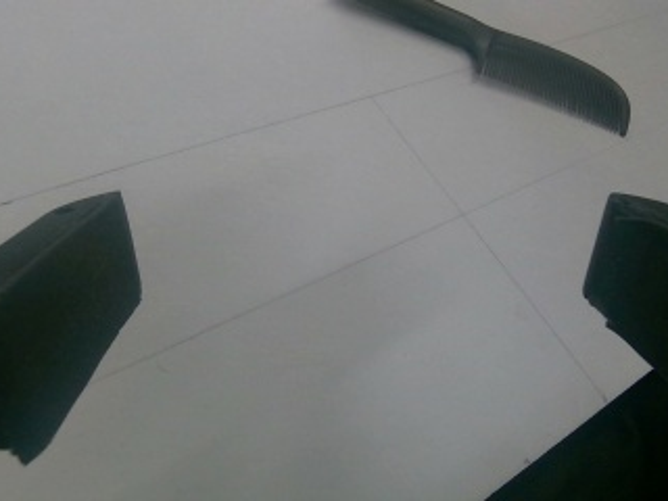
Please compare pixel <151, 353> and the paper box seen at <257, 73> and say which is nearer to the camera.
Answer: I can't see the paper box here.
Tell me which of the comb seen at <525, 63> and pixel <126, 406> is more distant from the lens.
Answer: I'd go with the comb seen at <525, 63>.
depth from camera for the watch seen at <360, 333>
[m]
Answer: I can't spot any watch.
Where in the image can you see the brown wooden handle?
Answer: The camera can't see the brown wooden handle from here.
